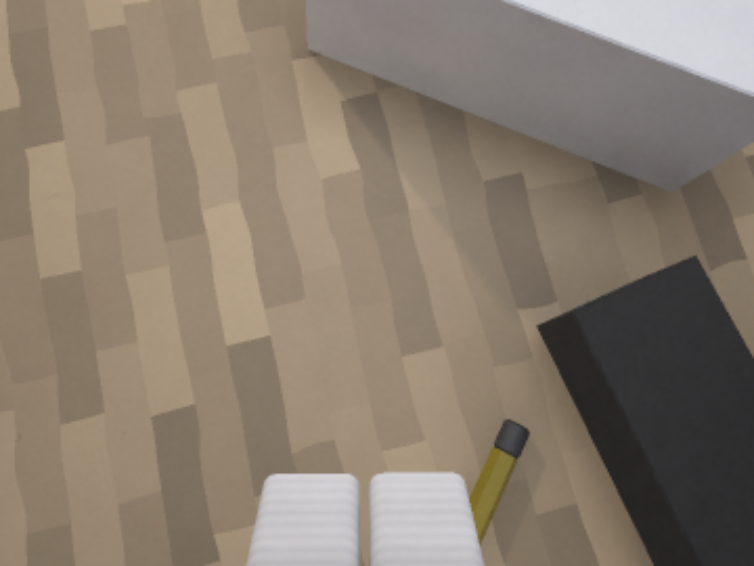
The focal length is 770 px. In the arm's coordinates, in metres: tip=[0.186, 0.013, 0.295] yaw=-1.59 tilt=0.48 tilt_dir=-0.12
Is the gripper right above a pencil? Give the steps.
Pencil: at (497, 474)
Where the gripper would land: (335, 447)
Gap right in the picture ~ 0.056 m
Gap up in the picture ~ -0.009 m
Picture right, in the arm's axes = (cos(yaw), sin(yaw)) = (cos(-1.59), sin(-1.59)) = (-0.019, -1.000)
Picture up, in the arm's axes = (-sin(yaw), cos(yaw)) = (1.000, -0.019)
Move = gap right * picture right + gap up * picture up = 0.056 * (-0.019, -1.000) + (-0.009) * (1.000, -0.019) = (-0.010, -0.056) m
Target = tip + move = (0.186, 0.013) + (-0.010, -0.056) = (0.176, -0.043) m
Length of the move = sqrt((-0.010)**2 + (-0.056)**2) = 0.057 m
Lined up (within 0.02 m)? 0.057 >= 0.02, so no
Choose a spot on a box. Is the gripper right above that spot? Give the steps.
Box: at (696, 434)
Where the gripper would land: (335, 447)
Gap right in the picture ~ 0.112 m
Gap up in the picture ~ 0.005 m
Picture right, in the arm's axes = (cos(yaw), sin(yaw)) = (cos(-1.59), sin(-1.59)) = (-0.019, -1.000)
Picture up, in the arm's axes = (-sin(yaw), cos(yaw)) = (1.000, -0.019)
Move = gap right * picture right + gap up * picture up = 0.112 * (-0.019, -1.000) + 0.005 * (1.000, -0.019) = (0.003, -0.112) m
Target = tip + move = (0.186, 0.013) + (0.003, -0.112) = (0.189, -0.099) m
Length of the move = sqrt(0.003**2 + (-0.112)**2) = 0.112 m
Lined up (within 0.02 m)? 0.112 >= 0.02, so no
